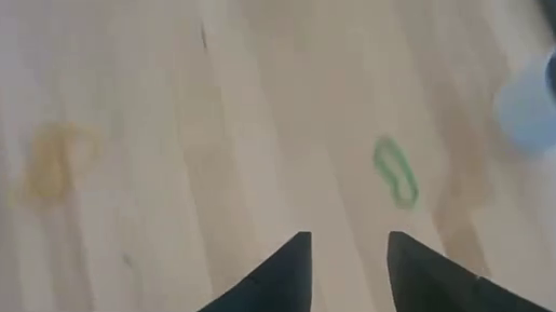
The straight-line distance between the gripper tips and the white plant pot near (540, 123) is 0.39 m.
